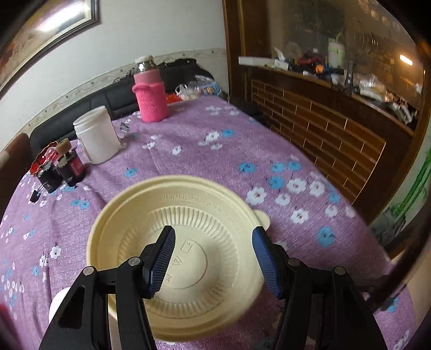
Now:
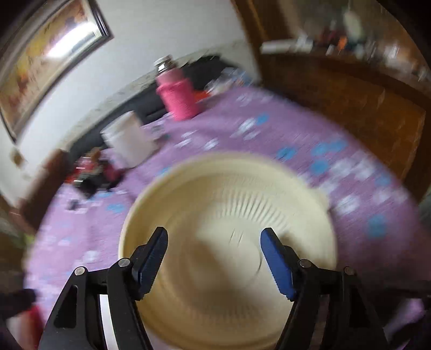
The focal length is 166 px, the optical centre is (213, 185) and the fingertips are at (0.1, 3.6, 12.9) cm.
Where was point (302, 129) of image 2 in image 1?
[263, 147]
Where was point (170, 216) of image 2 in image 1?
[136, 220]
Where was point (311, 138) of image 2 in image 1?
[271, 156]
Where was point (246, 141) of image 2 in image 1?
[211, 151]
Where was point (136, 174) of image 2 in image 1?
[101, 171]
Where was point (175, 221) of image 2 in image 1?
[139, 225]
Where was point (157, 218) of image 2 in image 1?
[124, 221]
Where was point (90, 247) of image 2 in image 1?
[53, 242]
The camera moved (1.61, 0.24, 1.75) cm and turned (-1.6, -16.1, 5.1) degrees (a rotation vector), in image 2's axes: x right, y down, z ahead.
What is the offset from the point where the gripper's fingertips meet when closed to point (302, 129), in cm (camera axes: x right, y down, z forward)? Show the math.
Match in image 1: (263, 147)
Lens distortion: too large to triangulate
Depth ≈ 21.8 cm
Right of the camera ≈ 13.7 cm
Down from the camera ≈ -8.7 cm
From the fingertips = (right, down, depth) - fingertips = (13.7, -8.7, 21.8) - (0.1, 3.6, 12.9) = (13.6, -12.3, 8.9) cm
Would closing now pinch that exact spot? no
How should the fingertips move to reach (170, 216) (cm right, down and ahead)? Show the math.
Match in image 1: (136, 220)
Lens distortion: too large to triangulate
Depth ≈ 14.7 cm
Right of the camera = (x - centre x) * depth / focal length = (170 - 213) * 14.7 / 166 = -3.8 cm
Down from the camera = (y - centre y) * depth / focal length = (216 - 185) * 14.7 / 166 = 2.7 cm
From the fingertips = (right, down, depth) - fingertips = (-3.8, 2.7, 14.7) - (0.1, 3.6, 12.9) = (-3.9, -0.9, 1.8) cm
Would closing now pinch that exact spot? no
